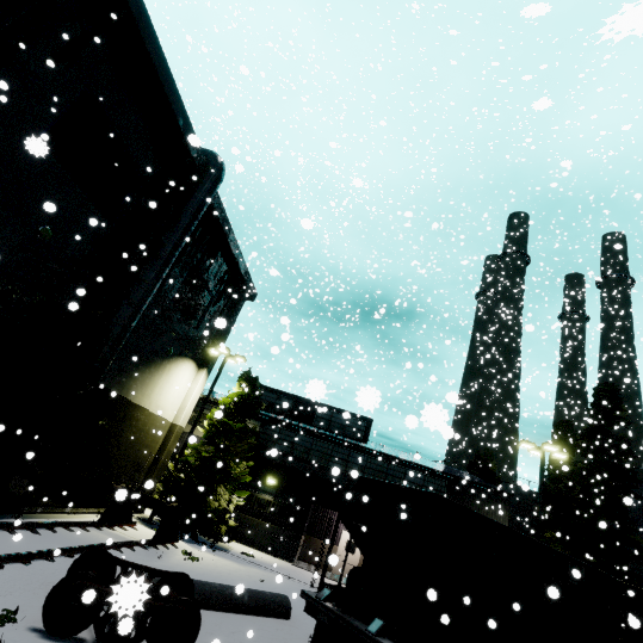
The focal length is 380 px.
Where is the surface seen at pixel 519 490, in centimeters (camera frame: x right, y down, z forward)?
(2585, 2207, 4973)

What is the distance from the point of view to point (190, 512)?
68.3ft

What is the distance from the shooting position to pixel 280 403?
102 feet

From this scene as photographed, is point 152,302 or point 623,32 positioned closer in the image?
point 623,32

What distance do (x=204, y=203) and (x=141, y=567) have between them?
45.2 feet

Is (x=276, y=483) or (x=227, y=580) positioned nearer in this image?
(x=227, y=580)

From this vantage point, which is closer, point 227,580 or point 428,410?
point 428,410

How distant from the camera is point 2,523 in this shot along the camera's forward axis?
11456 millimetres

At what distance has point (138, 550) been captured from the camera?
14.5 metres

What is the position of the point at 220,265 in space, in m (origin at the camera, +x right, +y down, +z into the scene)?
(-6.50, -3.62, 24.59)

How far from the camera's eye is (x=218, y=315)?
86.5 ft

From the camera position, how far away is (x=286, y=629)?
39.1 feet

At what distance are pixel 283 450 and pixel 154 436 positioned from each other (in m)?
8.38

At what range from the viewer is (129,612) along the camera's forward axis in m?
2.03

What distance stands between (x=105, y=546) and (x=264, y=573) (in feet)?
27.2

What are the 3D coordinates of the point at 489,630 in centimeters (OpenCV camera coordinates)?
(400, 733, 917)

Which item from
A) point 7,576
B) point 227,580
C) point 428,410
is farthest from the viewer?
point 227,580

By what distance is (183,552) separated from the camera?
16374 mm

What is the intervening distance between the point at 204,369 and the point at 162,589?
21863 millimetres

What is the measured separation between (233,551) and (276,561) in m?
3.04

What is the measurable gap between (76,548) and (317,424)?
1991 cm

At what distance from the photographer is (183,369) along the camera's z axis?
23.7 metres

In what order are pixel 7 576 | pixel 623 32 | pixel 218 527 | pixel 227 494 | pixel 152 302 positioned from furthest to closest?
pixel 227 494
pixel 218 527
pixel 152 302
pixel 7 576
pixel 623 32
